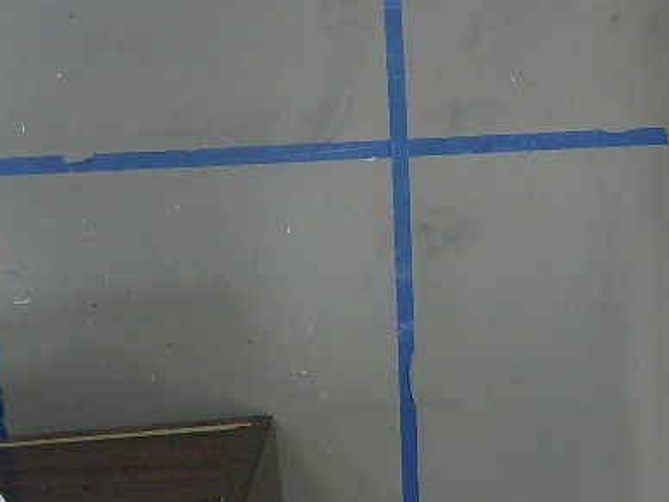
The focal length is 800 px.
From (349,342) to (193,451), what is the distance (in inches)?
4.20

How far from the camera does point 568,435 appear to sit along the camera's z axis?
1.554ft

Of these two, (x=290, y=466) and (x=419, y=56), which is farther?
(x=290, y=466)

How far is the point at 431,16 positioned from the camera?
1.460ft

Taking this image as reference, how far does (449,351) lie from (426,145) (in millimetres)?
121

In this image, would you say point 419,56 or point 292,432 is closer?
point 419,56

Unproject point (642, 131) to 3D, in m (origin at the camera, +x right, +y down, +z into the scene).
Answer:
(0.175, -0.068, 0.450)

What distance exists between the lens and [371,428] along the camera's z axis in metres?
0.476

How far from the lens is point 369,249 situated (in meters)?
0.463

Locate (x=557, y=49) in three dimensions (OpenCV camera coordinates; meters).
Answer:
(0.125, -0.113, 0.446)

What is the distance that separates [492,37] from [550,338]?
177 mm

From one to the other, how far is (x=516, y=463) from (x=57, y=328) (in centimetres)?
28.3

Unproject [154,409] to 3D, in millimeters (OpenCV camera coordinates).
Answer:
(-107, 94, 478)

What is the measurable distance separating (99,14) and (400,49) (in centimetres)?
16.7

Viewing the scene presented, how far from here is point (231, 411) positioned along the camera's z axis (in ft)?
1.566

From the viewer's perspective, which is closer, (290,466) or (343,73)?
(343,73)

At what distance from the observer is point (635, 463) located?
475 mm

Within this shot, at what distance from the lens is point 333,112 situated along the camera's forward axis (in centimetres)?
45.3

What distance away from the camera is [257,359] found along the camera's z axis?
1.551 ft

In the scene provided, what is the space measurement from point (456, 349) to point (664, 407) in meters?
0.132

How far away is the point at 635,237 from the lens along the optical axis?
1.501 feet
